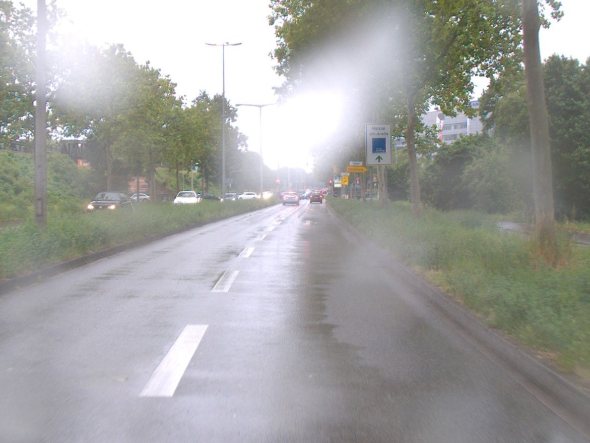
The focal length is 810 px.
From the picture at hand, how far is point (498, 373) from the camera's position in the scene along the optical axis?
6930 mm

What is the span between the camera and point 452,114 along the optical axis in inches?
1642

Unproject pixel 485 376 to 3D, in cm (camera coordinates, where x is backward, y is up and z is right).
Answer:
(-698, -124, 161)

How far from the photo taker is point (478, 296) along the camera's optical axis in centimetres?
972

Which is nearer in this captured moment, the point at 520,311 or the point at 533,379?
the point at 533,379

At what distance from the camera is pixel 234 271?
1438 cm

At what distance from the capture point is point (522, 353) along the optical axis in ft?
24.1

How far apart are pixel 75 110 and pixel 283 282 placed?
36.0 m

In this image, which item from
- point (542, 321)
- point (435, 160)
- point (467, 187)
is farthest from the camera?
point (435, 160)

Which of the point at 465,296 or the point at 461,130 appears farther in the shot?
the point at 461,130

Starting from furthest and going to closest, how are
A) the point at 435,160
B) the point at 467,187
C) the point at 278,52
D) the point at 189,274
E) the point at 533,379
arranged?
the point at 435,160 → the point at 467,187 → the point at 278,52 → the point at 189,274 → the point at 533,379

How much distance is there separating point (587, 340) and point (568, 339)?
0.53ft

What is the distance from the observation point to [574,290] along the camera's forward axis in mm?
8824

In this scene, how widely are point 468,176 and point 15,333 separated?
44953mm

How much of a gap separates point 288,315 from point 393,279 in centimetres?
410

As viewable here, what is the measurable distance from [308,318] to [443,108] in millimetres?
31330

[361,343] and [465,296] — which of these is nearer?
[361,343]

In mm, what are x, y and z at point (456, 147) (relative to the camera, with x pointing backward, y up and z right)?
(-55896, 4876, 11064)

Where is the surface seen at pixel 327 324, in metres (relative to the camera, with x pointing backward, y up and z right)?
(-9.31, -1.11, 0.37)

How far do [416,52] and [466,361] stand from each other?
21.2m

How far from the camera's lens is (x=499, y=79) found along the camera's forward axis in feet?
94.8

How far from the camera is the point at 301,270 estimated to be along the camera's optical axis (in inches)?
578

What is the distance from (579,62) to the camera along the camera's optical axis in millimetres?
34165
